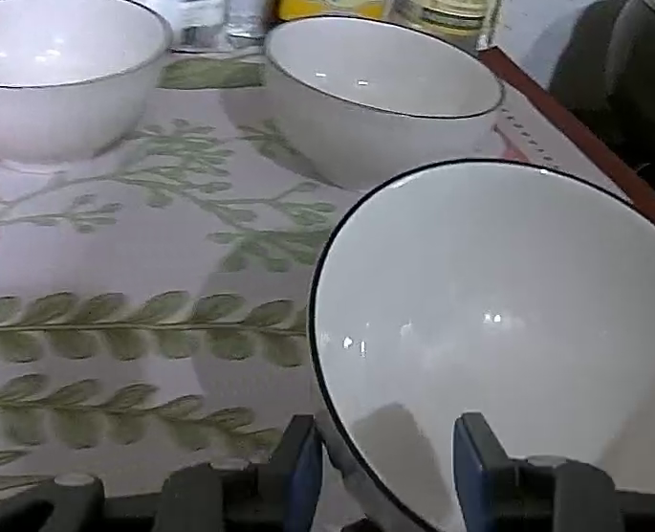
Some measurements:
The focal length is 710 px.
- How far into the scene is the surface at (141, 274), counting from the camera (mm)? Leave out the unit.
= 275
- How far into the scene is the surface at (532, 157), counting from the camera (mm)? Leave out the unit.
= 417
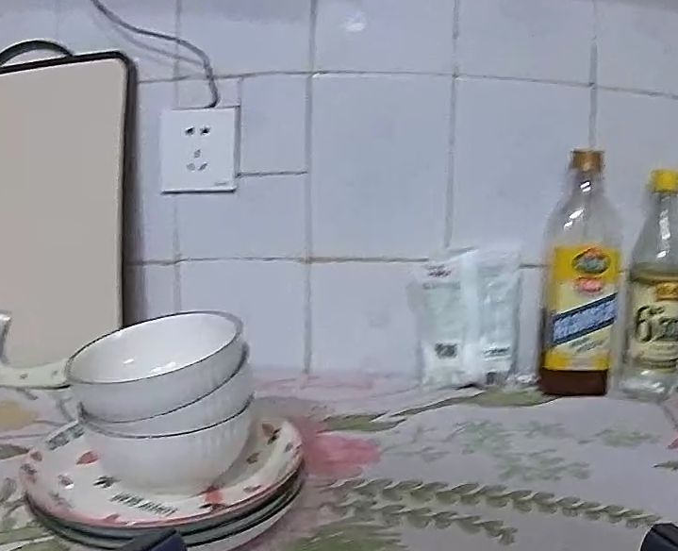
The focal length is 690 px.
- How far into the scene is the surface at (309, 528), counting from the camera (mm)? Leave out the unit.
= 448
- How far into the scene is the surface at (571, 9), counting from the camera (mm)? Leave out the unit.
= 692
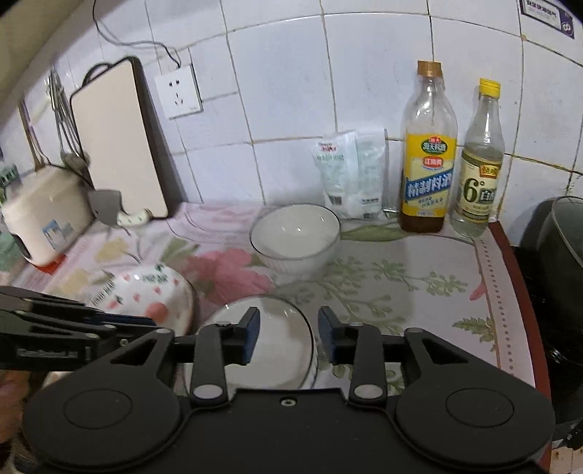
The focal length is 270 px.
- How far into the scene is the surface at (207, 251), counting from the camera (mm)? Leave out the unit.
= 440
- How far into the scene is the surface at (363, 51), counting from the camera (mm)? Leave out the unit.
= 291
